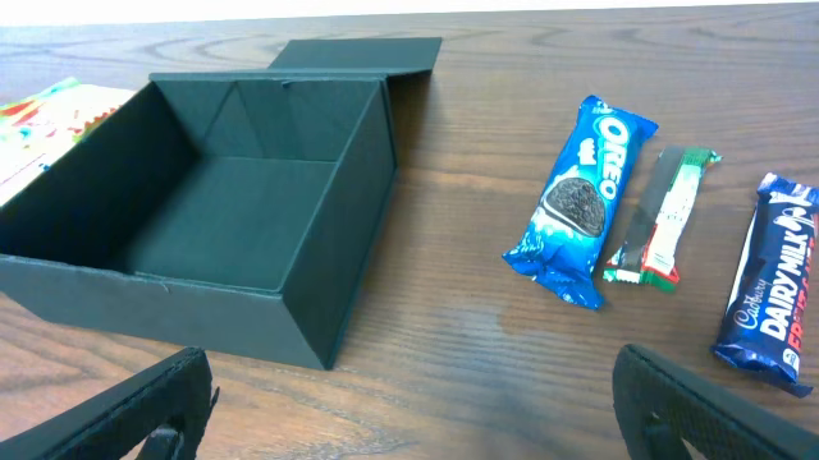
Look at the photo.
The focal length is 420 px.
Which is nearer to the fingers' tips: the blue Oreo packet seen at (x=556, y=253) or the box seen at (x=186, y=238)?
blue Oreo packet

